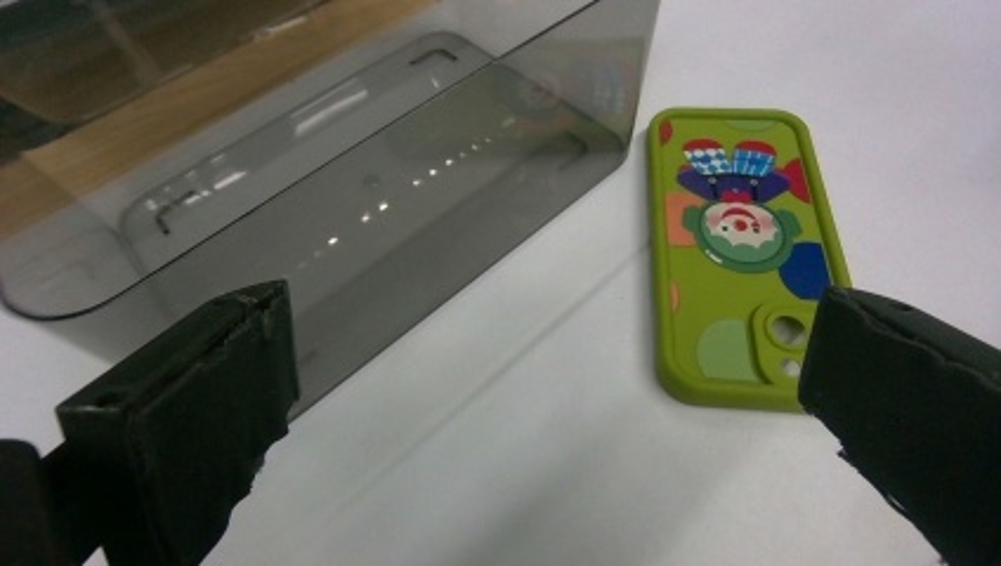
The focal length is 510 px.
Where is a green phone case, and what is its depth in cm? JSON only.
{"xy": [749, 262], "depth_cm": 21.0}
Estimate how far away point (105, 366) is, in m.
0.217
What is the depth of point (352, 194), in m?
0.146
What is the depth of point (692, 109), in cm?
25.6
